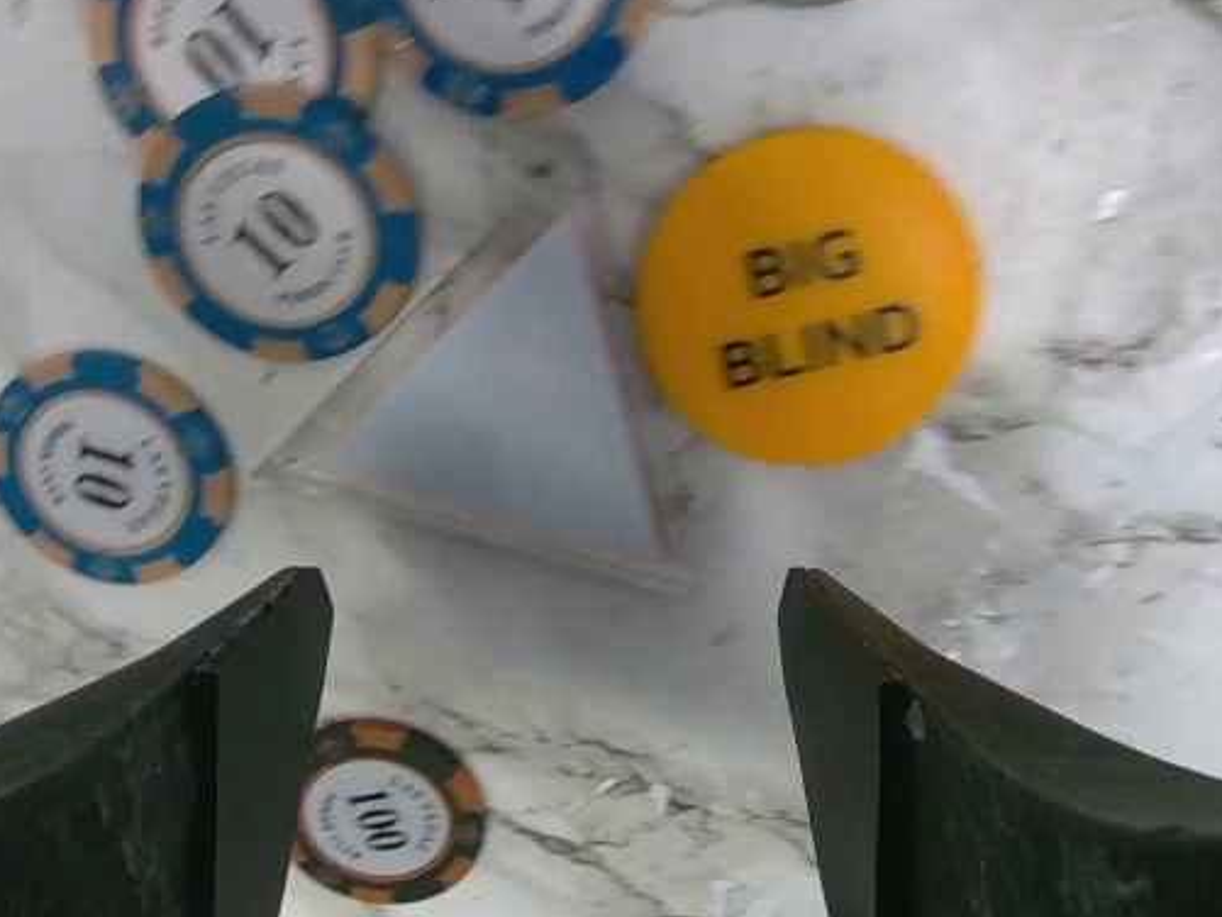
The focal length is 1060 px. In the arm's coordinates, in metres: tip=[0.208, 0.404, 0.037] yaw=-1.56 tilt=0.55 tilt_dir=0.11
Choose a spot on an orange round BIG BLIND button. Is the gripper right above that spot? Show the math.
Orange round BIG BLIND button: pixel (808, 267)
Going straight down, the gripper lands at: (573, 531)
Offset right in the image: about 0.034 m
Offset up in the image: about 0.043 m
Image right, in the arm's axes = (cos(yaw), sin(yaw)) = (cos(-1.56), sin(-1.56)) = (0.011, -1.000)
Image up, in the arm's axes = (-sin(yaw), cos(yaw)) = (1.000, 0.011)
Move = offset right * image right + offset up * image up = 0.034 * (0.011, -1.000) + 0.043 * (1.000, 0.011) = (0.043, -0.034) m
Goal = tip + move = (0.208, 0.404) + (0.043, -0.034) = (0.251, 0.370) m
Distance to move = sqrt(0.043^2 + (-0.034)^2) = 0.055 m
Lined up (within 0.02 m)? 0.055 >= 0.02, so no
